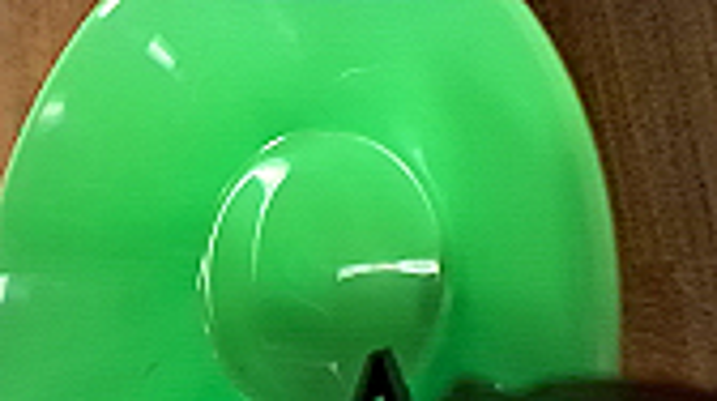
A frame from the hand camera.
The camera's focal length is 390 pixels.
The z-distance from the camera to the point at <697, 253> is 60 centimeters.
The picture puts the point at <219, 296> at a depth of 20 centimeters.
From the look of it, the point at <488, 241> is 11 centimeters from the camera.
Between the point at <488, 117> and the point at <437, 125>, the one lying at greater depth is the point at <437, 125>.
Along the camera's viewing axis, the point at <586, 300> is 7 centimeters out.
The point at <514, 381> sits 9 centimeters from the camera.
